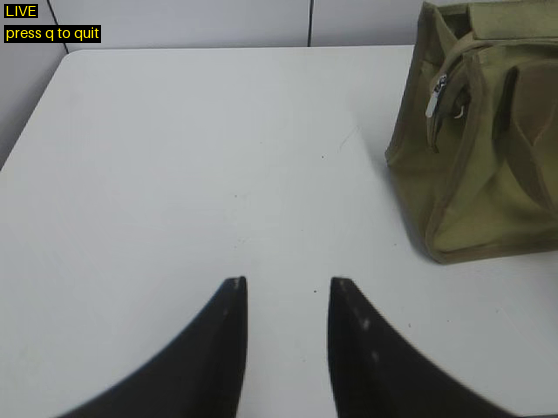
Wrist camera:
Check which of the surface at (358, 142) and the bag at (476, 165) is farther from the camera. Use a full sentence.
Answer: Of the surface at (358, 142) and the bag at (476, 165), the one farther from the camera is the surface at (358, 142).
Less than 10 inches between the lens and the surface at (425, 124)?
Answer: No
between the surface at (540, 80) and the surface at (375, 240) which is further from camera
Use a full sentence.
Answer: Ranking the surface at (540, 80) and the surface at (375, 240) by depth, the farther comes out as the surface at (375, 240).
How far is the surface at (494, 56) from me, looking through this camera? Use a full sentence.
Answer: From the lens, the surface at (494, 56) is about 12.5 inches away.
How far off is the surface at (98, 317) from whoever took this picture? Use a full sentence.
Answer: The estimated depth of the surface at (98, 317) from the camera is 15.3 inches.
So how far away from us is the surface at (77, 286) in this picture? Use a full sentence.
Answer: Along the camera's viewing axis, the surface at (77, 286) is 16.1 inches out.
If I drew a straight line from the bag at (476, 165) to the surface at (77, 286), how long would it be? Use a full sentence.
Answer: The real-world distance between the bag at (476, 165) and the surface at (77, 286) is approximately 15.1 inches.
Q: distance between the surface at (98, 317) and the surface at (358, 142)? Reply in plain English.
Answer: Straight-line distance, the surface at (98, 317) to the surface at (358, 142): 14.6 inches.
